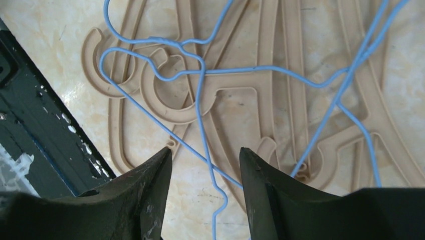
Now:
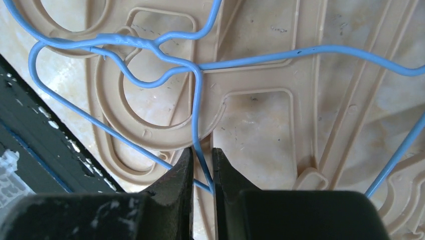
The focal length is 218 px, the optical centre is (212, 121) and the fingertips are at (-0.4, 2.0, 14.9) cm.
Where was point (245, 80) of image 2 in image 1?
[228, 81]
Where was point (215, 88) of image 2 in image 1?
[210, 85]
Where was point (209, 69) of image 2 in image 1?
[208, 75]
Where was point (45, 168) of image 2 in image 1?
[56, 171]
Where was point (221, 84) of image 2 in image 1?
[214, 83]
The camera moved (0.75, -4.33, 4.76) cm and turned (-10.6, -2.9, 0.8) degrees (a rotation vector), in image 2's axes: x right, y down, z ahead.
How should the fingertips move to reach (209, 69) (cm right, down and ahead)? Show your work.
In image 1: (208, 75)
Lens distortion: small
Corrected for the turn = (208, 75) rotated by (10.6, 2.9, -0.8) degrees = (218, 31)
Shift in y = 31 - 69 = -38 px
Pixels from centre = 31 - 121 = -90 px
Depth = (focal length * move down - pixels from centre * move ahead) / shift = (218 * (-4.33) - (-90) * 4.76) / (-38) = (-943.94 - (-428.4)) / (-38) = -515.54 / (-38) = 13.6 cm
Right of the camera = (x - centre x) * depth / focal length = (209 - 212) * 13.6 / 218 = -0.2 cm
Down from the camera = (y - centre y) * depth / focal length = (69 - 121) * 13.6 / 218 = -3.2 cm
Offset = (right, down, depth) - fingertips = (-0.2, -3.2, 13.6) - (-0.4, 2.0, 14.9) = (0.2, -5.2, -1.3) cm
Is that point where the fingertips would close? no
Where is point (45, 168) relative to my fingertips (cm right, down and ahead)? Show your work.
In image 1: (56, 171)
Lens distortion: small
Corrected for the turn = (56, 171) rotated by (10.6, 2.9, -0.8) degrees = (76, 131)
Shift in y = 131 - 168 = -37 px
Pixels from centre = 131 - 121 = 10 px
Depth = (focal length * move down - pixels from centre * move ahead) / shift = (218 * (-4.33) - 10 * 4.76) / (-37) = (-943.94 - 47.6) / (-37) = -991.54 / (-37) = 26.8 cm
Right of the camera ≈ -21.0 cm
Down from the camera ≈ 5.9 cm
Offset = (right, down, depth) - fingertips = (-21.0, 5.9, 26.8) - (-0.4, 2.0, 14.9) = (-20.6, 3.9, 11.9) cm
Is that point where the fingertips would close? no
